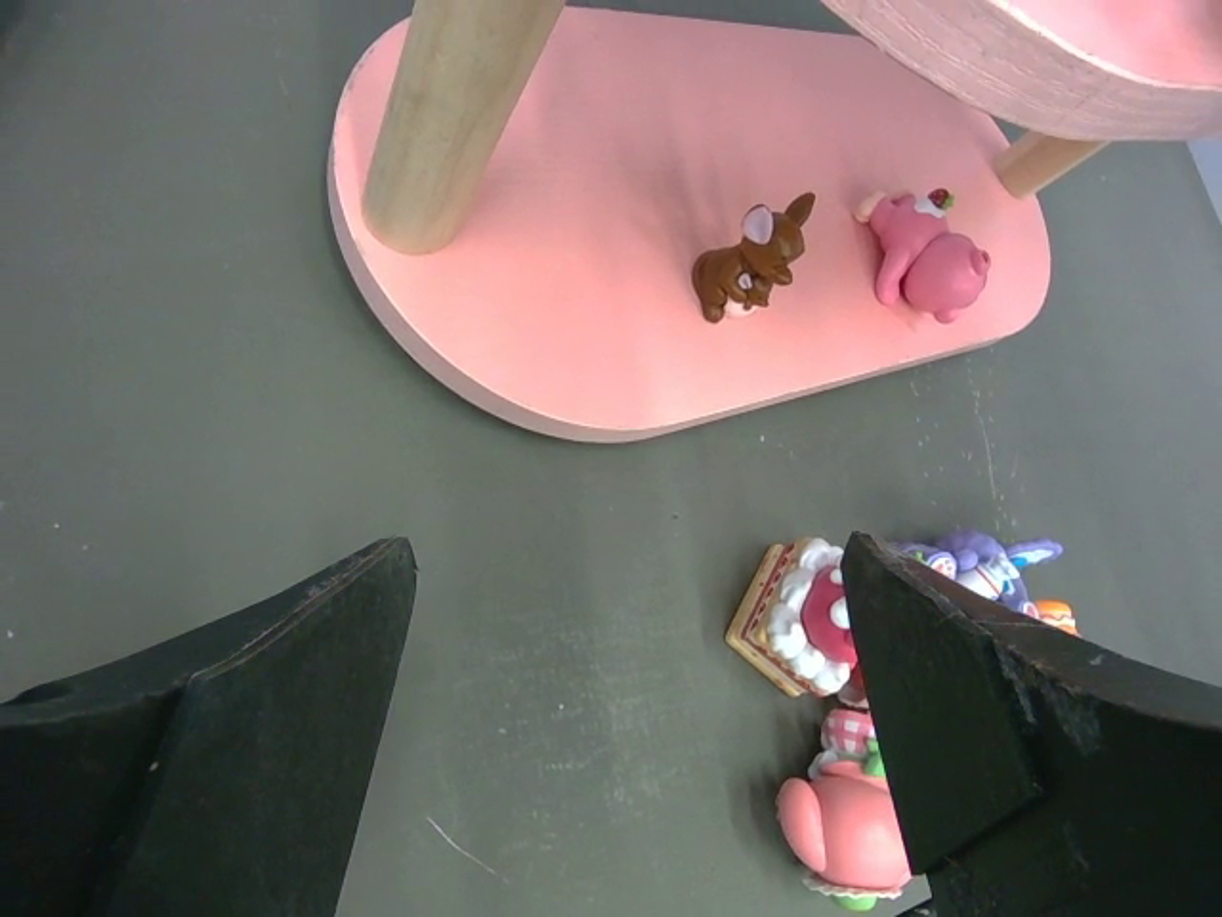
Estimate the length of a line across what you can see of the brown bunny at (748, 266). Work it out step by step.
Actual size ≈ 5.2 cm
Endpoints: (702, 309), (812, 208)
Size in the image = sqrt((812 - 702)^2 + (309 - 208)^2) = 149 px
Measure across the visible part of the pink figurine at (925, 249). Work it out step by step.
Actual size ≈ 5.9 cm
Endpoints: (911, 194), (944, 322)
Size in the image = sqrt((944 - 911)^2 + (322 - 194)^2) = 132 px
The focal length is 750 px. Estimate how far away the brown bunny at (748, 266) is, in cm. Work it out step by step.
Distance = focal length * actual size / size in the image = 750 * 5.2 / 149 = 26.2 cm
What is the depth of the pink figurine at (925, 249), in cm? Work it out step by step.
Distance = focal length * actual size / size in the image = 750 * 5.9 / 132 = 33.5 cm
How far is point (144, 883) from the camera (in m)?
0.072
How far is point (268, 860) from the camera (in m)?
0.091
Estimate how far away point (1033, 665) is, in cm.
8.2
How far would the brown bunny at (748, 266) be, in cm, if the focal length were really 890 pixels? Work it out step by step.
Distance = focal length * actual size / size in the image = 890 * 5.2 / 149 = 31.1 cm
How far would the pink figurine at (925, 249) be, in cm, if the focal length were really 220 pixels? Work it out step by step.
Distance = focal length * actual size / size in the image = 220 * 5.9 / 132 = 9.8 cm
